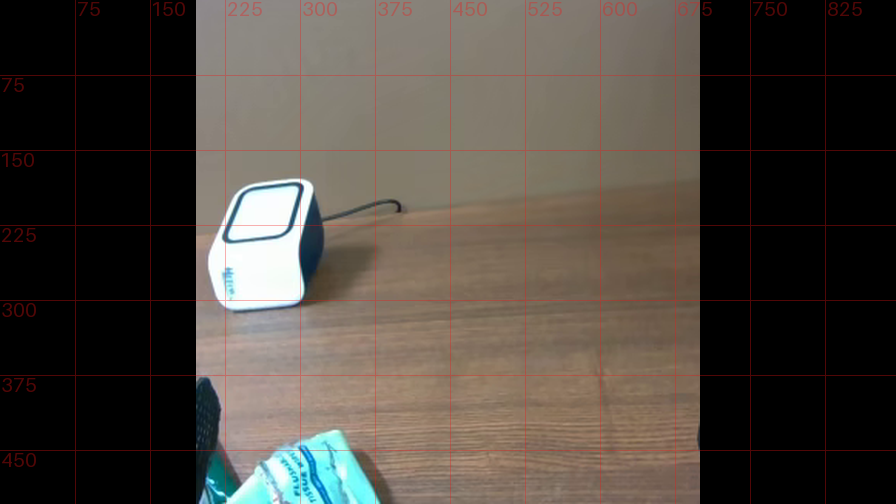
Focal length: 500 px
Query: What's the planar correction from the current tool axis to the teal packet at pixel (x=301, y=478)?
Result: 0.080 metres to the left; 0.150 metres down
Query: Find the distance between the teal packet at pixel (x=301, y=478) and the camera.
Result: approx. 0.251 metres
